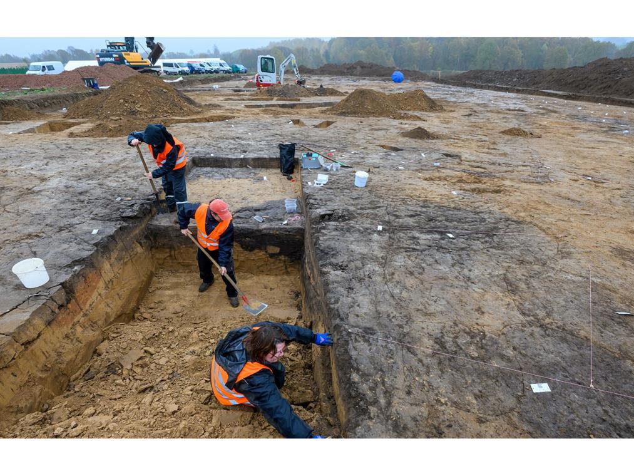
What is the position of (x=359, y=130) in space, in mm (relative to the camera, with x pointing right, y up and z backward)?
(1239, 3166, -9477)

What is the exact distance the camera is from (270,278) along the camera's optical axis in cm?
485

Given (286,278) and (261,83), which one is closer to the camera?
(286,278)

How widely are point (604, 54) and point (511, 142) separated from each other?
72886mm

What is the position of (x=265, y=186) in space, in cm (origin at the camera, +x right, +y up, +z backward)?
(-99, 96, -600)

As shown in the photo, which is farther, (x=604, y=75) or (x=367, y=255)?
(x=604, y=75)

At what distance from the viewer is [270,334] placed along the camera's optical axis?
208 centimetres

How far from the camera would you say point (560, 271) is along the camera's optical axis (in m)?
3.32

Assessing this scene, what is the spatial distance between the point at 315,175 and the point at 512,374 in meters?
4.34

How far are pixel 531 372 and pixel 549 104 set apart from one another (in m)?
18.6

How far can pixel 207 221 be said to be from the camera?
360 centimetres

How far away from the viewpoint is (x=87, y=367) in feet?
10.2

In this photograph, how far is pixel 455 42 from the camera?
63357 mm

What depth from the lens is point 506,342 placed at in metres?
2.51

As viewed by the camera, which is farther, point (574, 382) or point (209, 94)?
point (209, 94)

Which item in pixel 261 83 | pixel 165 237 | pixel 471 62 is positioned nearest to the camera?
pixel 165 237

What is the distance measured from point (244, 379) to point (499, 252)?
302 cm

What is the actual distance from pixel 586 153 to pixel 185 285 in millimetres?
9117

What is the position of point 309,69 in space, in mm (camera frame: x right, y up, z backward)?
(-998, 20848, -39645)

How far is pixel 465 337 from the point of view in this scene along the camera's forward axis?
2549 millimetres

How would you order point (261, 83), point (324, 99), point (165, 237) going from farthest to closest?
1. point (261, 83)
2. point (324, 99)
3. point (165, 237)

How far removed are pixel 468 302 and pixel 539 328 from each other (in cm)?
54

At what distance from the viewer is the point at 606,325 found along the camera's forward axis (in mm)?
2709
